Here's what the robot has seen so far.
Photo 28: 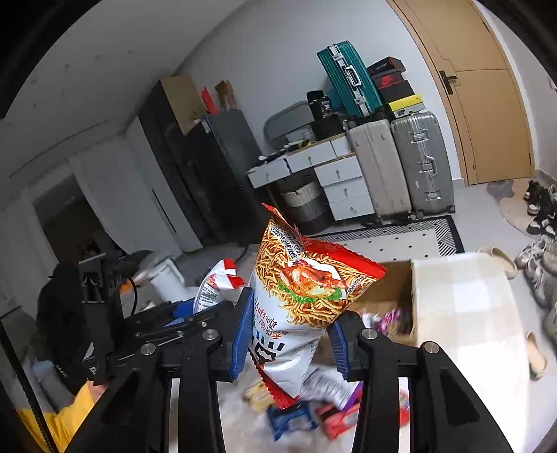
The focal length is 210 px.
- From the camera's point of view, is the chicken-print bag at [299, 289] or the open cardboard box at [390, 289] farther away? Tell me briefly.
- The open cardboard box sits farther back.
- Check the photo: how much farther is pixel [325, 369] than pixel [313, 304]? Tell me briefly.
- Pixel [325, 369] is 8.9 in farther back.
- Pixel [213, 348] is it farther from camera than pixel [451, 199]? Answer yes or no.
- no
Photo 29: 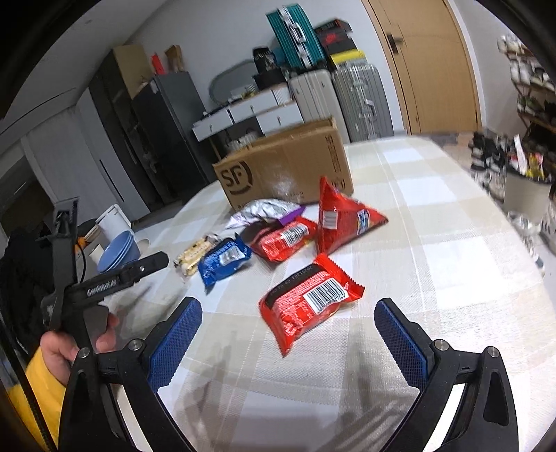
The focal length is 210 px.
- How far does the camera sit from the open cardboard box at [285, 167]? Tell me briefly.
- Its depth is about 12.3 in.
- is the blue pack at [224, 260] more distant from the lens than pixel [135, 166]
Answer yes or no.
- no
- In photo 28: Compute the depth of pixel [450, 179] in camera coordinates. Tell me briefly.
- Looks like 48.3 in.
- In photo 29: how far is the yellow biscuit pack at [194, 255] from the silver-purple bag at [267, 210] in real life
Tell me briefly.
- Somewhere around 6.3 in.
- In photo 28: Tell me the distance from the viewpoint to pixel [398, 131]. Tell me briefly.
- Close to 48.9 in.
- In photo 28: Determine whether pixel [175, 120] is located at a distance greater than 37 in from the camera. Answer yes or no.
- yes
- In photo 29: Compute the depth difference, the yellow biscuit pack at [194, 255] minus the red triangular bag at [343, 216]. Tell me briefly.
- The yellow biscuit pack at [194, 255] is farther by 4.5 in.
